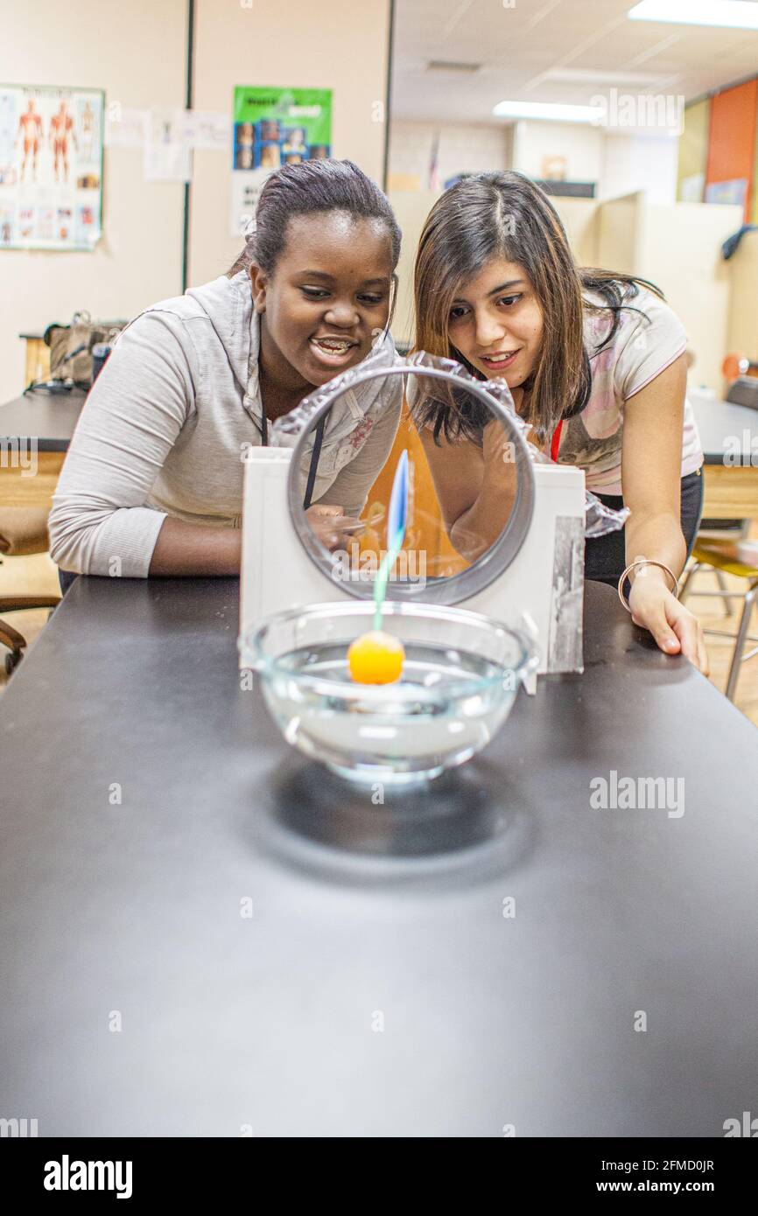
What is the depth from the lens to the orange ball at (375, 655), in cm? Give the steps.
Edges: (347, 658), (404, 658)
Physical size across the view ≈ 3.8 cm
Size in pixels = 404 − 347 = 57 px
Focal length ≈ 1100 px
Distance from the camera = focal length × physical size ÷ size in pixels = 1100 × 3.8 ÷ 57 = 73.3 cm
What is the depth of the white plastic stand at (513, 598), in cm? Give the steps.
Edges: (241, 560), (583, 581)
Physical size across the view ≈ 28.1 cm
Size in pixels = √((583 − 241)² + (581 − 560)²) = 343 px
Distance from the camera = focal length × physical size ÷ size in pixels = 1100 × 28.1 ÷ 343 = 90.1 cm
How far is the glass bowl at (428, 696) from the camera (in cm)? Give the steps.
Edges: (252, 668), (531, 668)
Physical size across the view ≈ 17.2 cm
Size in pixels = 531 − 252 = 279 px
Distance from the camera = focal length × physical size ÷ size in pixels = 1100 × 17.2 ÷ 279 = 67.8 cm
